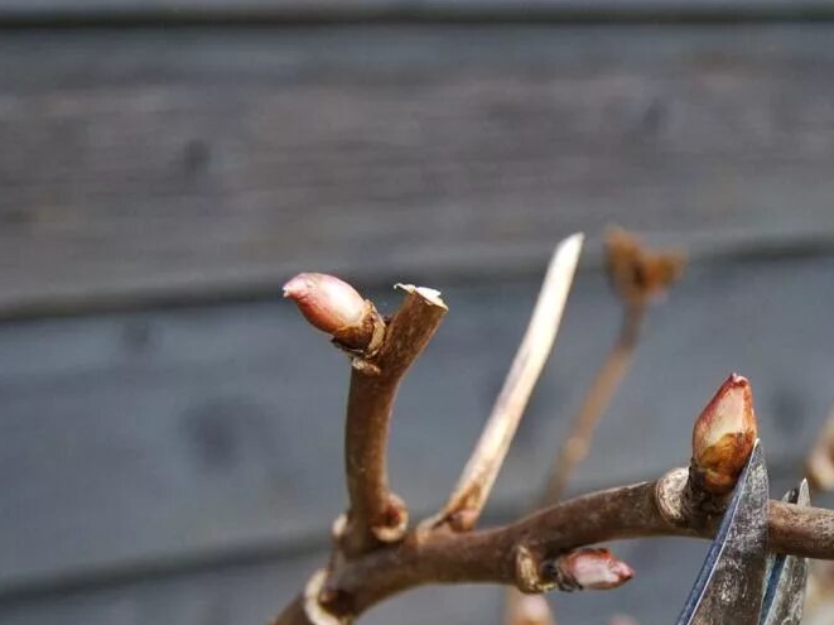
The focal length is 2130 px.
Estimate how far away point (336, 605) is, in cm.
35.3
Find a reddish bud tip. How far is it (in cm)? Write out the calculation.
Position in the image: (723, 436)
Edges: (709, 493), (740, 374)
Size in pixels = √((740 - 709)² + (493 - 374)²) = 123 px
Actual size ≈ 1.7 cm
Distance = focal length × actual size / size in pixels = 2130 × 1.7 / 123 = 29.4 cm
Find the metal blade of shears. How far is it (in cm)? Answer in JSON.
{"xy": [708, 624], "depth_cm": 31.7}
